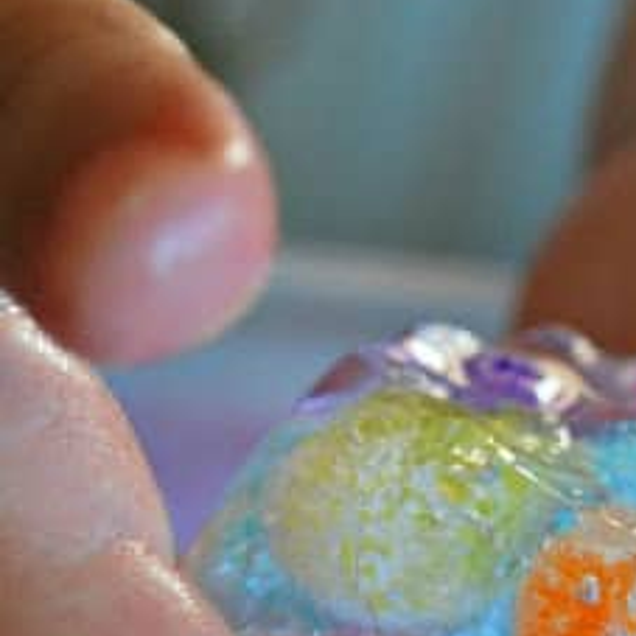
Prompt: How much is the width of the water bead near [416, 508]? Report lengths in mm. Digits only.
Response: 22

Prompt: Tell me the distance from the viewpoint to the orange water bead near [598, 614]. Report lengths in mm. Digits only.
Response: 233

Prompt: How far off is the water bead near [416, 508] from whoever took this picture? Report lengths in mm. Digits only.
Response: 235

